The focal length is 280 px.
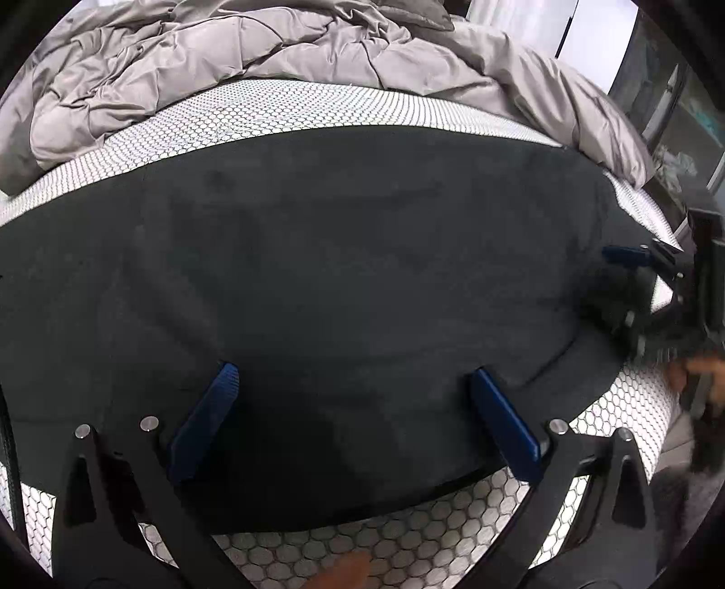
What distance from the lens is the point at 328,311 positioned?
0.129 m

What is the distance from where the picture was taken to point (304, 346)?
12.0 cm

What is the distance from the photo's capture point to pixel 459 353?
12.6 cm

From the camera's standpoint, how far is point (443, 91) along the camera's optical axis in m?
0.409

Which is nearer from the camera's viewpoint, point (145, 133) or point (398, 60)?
point (145, 133)

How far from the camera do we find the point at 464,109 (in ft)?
1.413

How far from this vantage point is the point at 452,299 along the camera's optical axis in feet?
0.462

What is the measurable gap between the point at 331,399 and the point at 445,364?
54mm

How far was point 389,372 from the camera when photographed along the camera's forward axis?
0.389 ft

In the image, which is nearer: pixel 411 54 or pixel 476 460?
pixel 476 460

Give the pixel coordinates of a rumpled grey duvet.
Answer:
(226, 59)

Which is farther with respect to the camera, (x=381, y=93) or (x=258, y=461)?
(x=381, y=93)

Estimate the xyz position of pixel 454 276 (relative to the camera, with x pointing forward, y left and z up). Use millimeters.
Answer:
(148, -50, 10)

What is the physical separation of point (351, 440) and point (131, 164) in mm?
352

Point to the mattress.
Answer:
(408, 535)

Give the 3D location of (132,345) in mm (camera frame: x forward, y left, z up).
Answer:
(104, 115, -26)

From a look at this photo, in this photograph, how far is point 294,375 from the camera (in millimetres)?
113

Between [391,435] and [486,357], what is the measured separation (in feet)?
0.195

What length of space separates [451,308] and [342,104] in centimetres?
35.5
